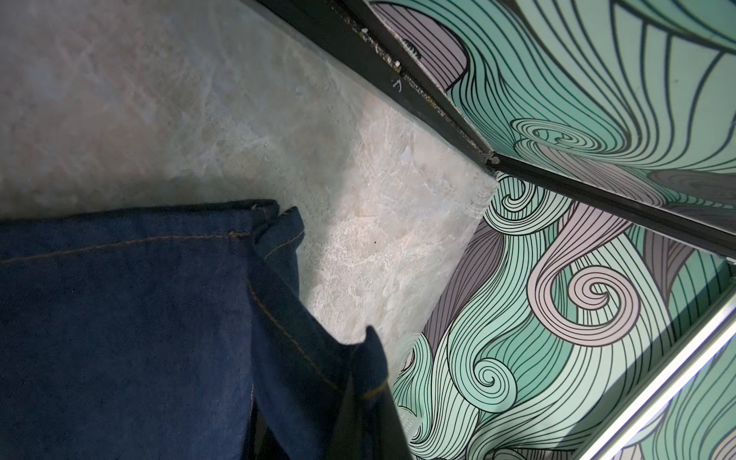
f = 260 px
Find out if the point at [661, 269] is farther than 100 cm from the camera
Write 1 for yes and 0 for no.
0
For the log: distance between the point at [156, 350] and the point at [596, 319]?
It's about 69.2 cm.
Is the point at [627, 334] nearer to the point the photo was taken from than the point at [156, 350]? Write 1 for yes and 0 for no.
0
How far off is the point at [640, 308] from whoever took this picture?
I'd say 47.7 cm.
